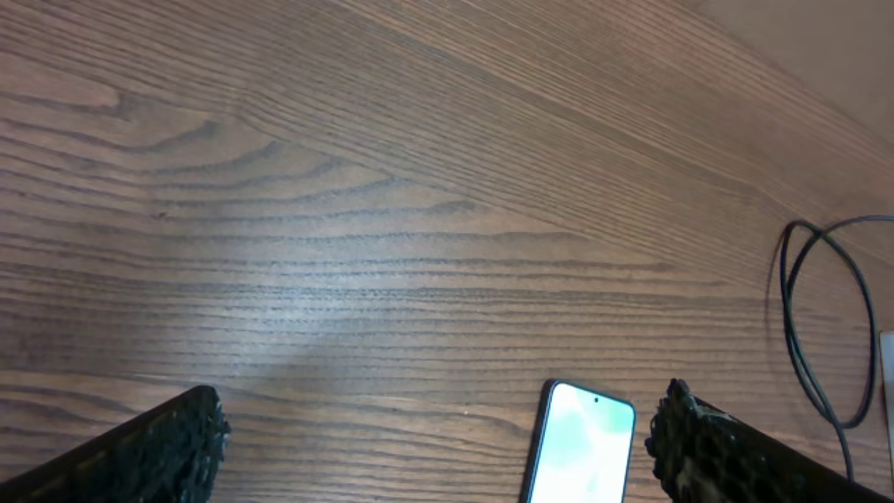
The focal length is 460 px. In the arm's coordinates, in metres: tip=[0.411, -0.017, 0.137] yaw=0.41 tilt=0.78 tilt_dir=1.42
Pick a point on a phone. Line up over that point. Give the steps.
Phone: at (579, 458)
Where the gripper would land: (307, 368)
Gap right in the picture: about 0.166 m
Gap up in the picture: about -0.058 m
Picture right, in the arm's axes = (cos(yaw), sin(yaw)) = (cos(0.41), sin(0.41)) = (0.917, 0.399)
Picture up, in the arm's axes = (-sin(yaw), cos(yaw)) = (-0.399, 0.917)
Move = gap right * picture right + gap up * picture up = 0.166 * (0.917, 0.399) + (-0.058) * (-0.399, 0.917) = (0.175, 0.013) m
Goal = tip + move = (0.411, -0.017) + (0.175, 0.013) = (0.586, -0.004) m
Length of the move = sqrt(0.175^2 + 0.013^2) = 0.175 m
Lined up to begin with (within 0.02 m)? 0.175 >= 0.02, so no
